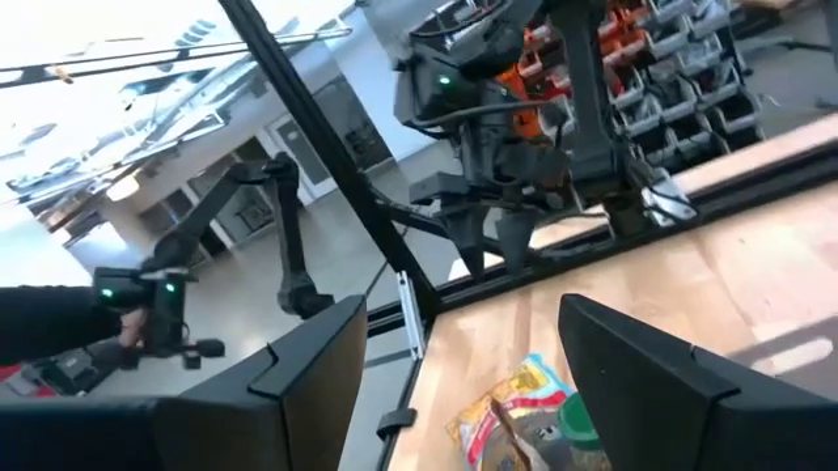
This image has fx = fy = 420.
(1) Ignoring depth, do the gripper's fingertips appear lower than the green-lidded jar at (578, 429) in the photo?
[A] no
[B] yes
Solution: A
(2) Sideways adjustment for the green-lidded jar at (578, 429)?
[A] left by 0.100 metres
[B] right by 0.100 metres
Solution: B
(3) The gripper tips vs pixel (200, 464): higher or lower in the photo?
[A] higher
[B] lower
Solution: A
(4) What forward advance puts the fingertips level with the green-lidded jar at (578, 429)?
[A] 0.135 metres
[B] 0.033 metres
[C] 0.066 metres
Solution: A
